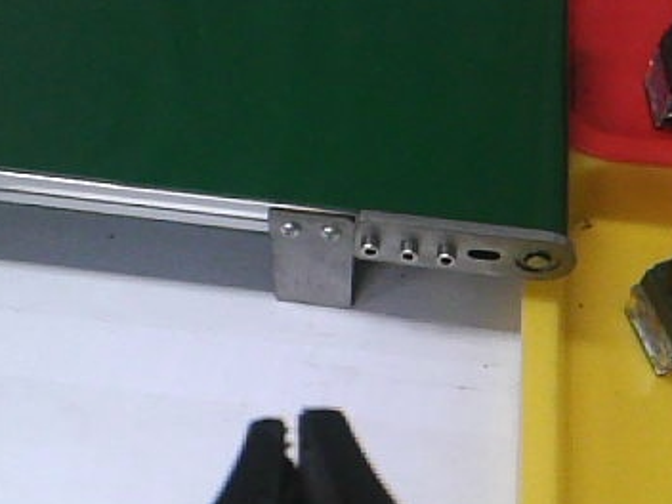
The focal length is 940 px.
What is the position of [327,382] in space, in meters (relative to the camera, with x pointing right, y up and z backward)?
(-0.004, -0.054, -0.387)

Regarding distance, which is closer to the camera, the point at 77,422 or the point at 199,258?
the point at 77,422

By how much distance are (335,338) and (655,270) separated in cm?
13.0

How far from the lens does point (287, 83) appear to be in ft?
1.24

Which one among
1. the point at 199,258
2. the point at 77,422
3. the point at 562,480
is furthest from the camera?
the point at 199,258

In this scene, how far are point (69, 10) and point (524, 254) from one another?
0.713 ft

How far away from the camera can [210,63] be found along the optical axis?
1.261 ft

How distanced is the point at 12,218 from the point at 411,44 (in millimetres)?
198

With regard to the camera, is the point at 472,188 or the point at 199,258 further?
the point at 199,258

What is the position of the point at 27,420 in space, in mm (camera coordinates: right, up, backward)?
(-125, -68, -377)

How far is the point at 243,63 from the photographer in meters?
0.38

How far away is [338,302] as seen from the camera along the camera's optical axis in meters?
0.40

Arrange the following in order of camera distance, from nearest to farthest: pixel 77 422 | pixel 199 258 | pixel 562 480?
pixel 562 480 < pixel 77 422 < pixel 199 258

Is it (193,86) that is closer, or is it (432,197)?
(432,197)

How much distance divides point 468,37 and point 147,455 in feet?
0.70

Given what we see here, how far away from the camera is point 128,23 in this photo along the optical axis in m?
0.40

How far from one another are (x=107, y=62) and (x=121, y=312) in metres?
0.11

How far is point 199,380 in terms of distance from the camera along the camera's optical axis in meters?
0.39

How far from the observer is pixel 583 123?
42.1cm

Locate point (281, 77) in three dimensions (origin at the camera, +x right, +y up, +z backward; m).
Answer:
(-0.022, 0.071, -0.380)

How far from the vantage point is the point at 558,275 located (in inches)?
14.00

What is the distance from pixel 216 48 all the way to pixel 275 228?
86mm

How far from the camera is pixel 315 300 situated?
1.317 ft
